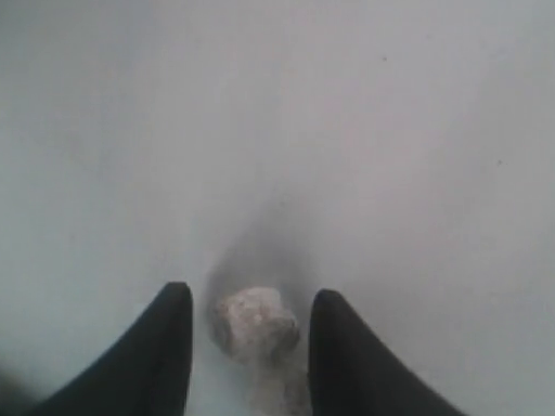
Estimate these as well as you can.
Input: Is the distance from the camera to the spot at (x=338, y=411) smaller than the distance from the camera to the spot at (x=202, y=363)?
Output: Yep
Input: Not the pixel distance, the real one: how far is the spot at (x=274, y=191) from the spot at (x=291, y=323)? Answer in m. Round it.
Output: Best guess: 0.03 m.
Input: Report the point-to-point distance between the spot at (x=239, y=375) and the spot at (x=338, y=411). Answer in m. Round it.
Output: 0.04 m or so.
Input: How far does the spot at (x=107, y=327) sit from the spot at (x=482, y=270)? Answer in m. Round it.
Output: It's about 0.09 m.
Input: Say the depth of the spot at (x=107, y=327). Answer in m. Round it.
Output: Its depth is about 0.13 m.
Input: What's the z-distance of the spot at (x=482, y=270) from the camera? Answer in m. Round it.
Output: Around 0.13 m.
